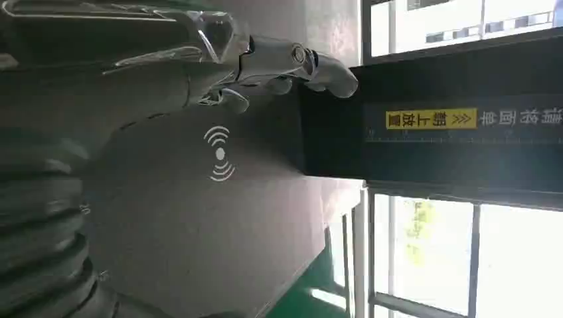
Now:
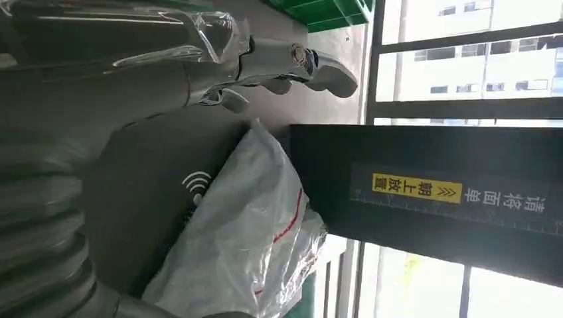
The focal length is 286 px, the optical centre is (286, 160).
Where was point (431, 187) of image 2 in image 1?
[446, 116]
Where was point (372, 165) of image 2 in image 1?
[384, 104]
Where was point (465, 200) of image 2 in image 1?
[481, 124]
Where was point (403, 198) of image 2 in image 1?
[418, 131]
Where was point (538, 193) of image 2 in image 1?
[556, 104]
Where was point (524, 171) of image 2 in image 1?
[541, 84]
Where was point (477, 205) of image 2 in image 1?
[493, 127]
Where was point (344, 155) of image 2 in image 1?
[355, 98]
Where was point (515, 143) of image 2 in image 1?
[530, 58]
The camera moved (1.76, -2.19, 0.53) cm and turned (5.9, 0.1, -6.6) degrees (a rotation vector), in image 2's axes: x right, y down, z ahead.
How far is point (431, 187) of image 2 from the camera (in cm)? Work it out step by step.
In image 1: (446, 116)
Lens distortion: small
Corrected for the turn = (446, 116) rotated by (-5.9, -0.1, 6.6) degrees = (446, 164)
Shift in y = 164 - 187 = -23 px
Pixels from centre = 164 - 160 = 4 px
Depth = (focal length * move down - pixels from centre * move ahead) / shift = (286 * (-2.19) - 4 * 0.53) / (-23) = (-626.34 - 2.12) / (-23) = -628.46 / (-23) = 27.3 cm
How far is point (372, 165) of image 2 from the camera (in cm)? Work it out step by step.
In image 1: (384, 104)
Lens distortion: small
Corrected for the turn = (384, 104) rotated by (-5.9, -0.1, 6.6) degrees = (386, 145)
Shift in y = 145 - 165 = -20 px
Pixels from centre = 145 - 160 = -15 px
Depth = (focal length * move down - pixels from centre * move ahead) / shift = (286 * (-2.19) - (-15) * 0.53) / (-20) = (-626.34 - (-7.95)) / (-20) = -618.39 / (-20) = 30.9 cm
